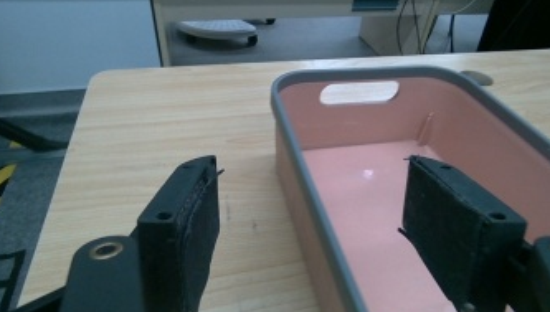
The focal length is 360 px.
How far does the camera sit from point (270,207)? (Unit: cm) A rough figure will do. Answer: 32
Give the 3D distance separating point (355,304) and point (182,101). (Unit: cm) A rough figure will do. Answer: 35
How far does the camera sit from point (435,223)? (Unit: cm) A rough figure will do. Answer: 9
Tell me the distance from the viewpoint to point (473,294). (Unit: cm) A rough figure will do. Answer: 7
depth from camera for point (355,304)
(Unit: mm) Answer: 160
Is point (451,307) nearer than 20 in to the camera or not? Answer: Yes.
